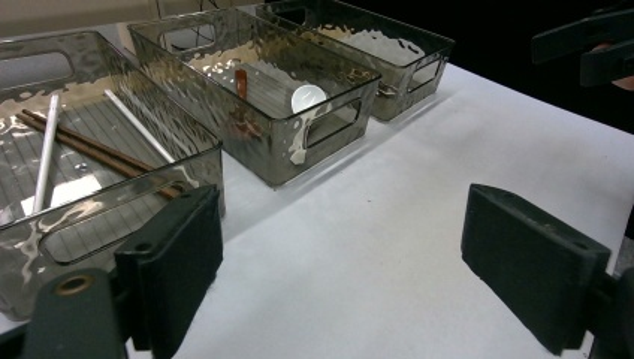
(1) Checking: how far is the point at 292,74 from my camera right now? Reply in plain English.
Solution: Roughly 43.9 cm.
(2) Seen from the camera, which is farther off, the point at 23,187 or the point at 254,56? Reply in plain English.
Solution: The more distant is the point at 254,56.
(3) Tell me the distance between the camera and the point at 127,60. Reply in plain English.
Solution: Depth: 31.1 cm.
(4) From the camera, how far is the point at 156,235? Reply in plain English.
Solution: That's 6.8 cm.
(5) Let me know the depth of the point at 211,244. Reply in plain English.
Solution: Roughly 8.8 cm from the viewpoint.
